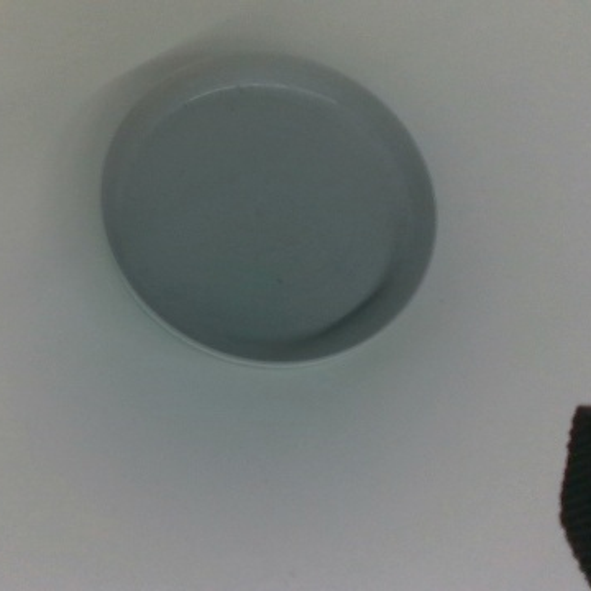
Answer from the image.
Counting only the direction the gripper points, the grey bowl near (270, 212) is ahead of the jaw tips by 31 cm.
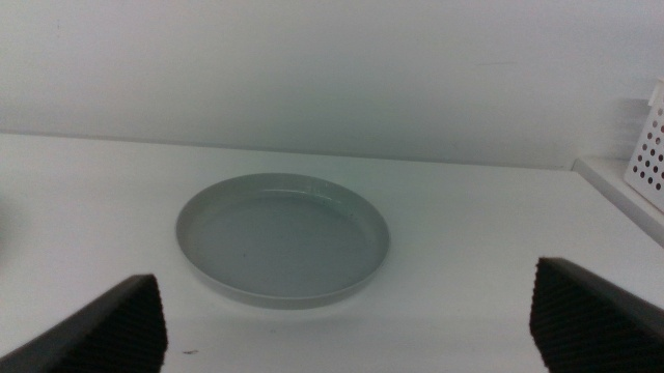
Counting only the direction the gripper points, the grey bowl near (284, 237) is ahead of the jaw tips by 29 cm.
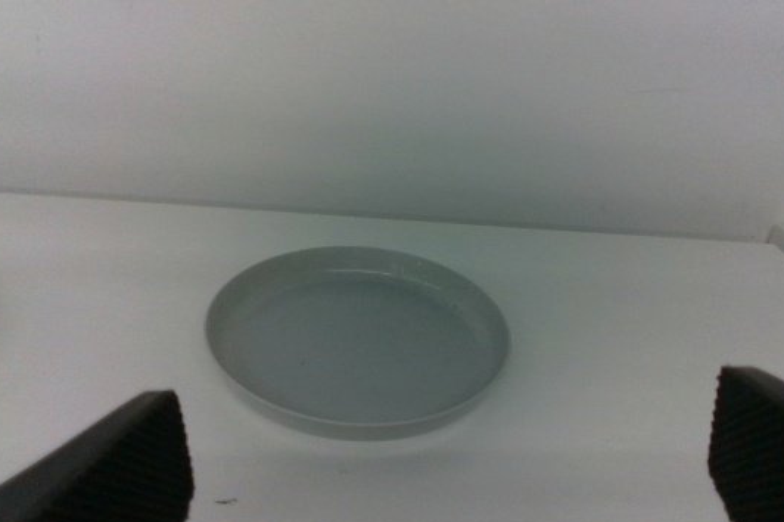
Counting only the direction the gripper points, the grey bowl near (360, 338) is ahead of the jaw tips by 29 cm.
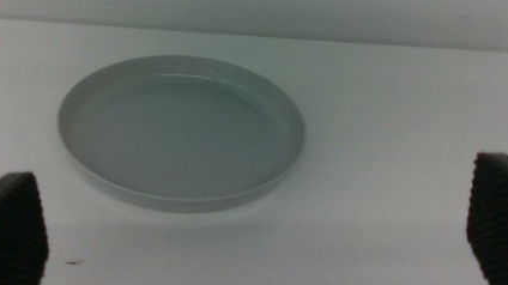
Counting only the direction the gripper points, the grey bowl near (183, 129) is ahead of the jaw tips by 29 cm.
